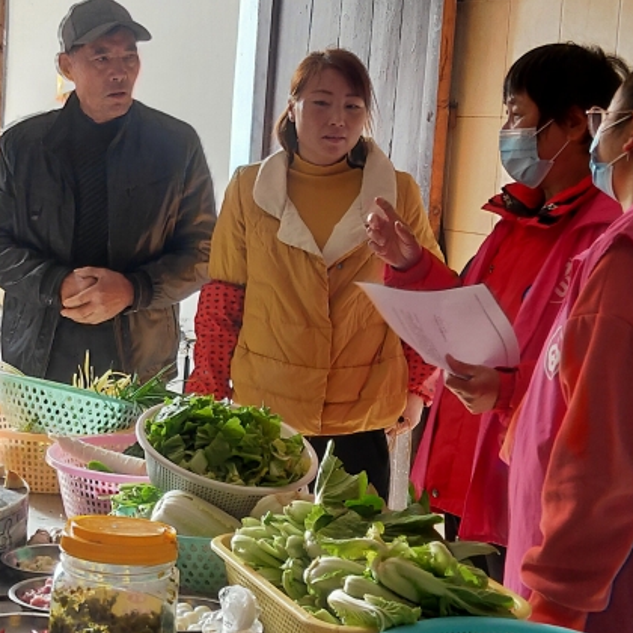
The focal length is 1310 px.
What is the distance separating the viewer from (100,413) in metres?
2.59

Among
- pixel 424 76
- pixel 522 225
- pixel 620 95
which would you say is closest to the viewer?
pixel 620 95

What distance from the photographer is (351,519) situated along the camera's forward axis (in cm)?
190

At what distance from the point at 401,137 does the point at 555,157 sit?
2.14 m

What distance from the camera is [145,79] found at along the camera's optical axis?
8.05 meters

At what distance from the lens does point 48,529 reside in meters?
2.27

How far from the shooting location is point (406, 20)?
463 centimetres

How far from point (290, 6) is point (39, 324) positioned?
2.28 m

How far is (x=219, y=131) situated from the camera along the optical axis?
26.1 feet

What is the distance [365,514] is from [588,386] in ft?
1.22

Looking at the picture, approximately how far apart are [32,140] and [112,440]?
1262 millimetres

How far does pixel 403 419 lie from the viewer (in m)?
3.36

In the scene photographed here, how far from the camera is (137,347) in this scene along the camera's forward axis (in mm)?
3444

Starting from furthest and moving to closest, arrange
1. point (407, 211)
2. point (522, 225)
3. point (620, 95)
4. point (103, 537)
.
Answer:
point (407, 211)
point (522, 225)
point (620, 95)
point (103, 537)

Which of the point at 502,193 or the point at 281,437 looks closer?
the point at 281,437

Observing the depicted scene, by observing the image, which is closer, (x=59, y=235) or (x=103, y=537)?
(x=103, y=537)

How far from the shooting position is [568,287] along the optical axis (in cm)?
214

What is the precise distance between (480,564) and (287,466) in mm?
484

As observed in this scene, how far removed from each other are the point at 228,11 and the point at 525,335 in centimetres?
545

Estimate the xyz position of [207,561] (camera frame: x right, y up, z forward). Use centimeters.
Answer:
(-17, -38, 201)

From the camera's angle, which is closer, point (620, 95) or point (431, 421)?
point (620, 95)

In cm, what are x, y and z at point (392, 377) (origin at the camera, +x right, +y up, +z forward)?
(18, -15, 323)

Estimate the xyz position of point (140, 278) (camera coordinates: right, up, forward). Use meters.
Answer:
(-0.45, 0.10, 3.34)
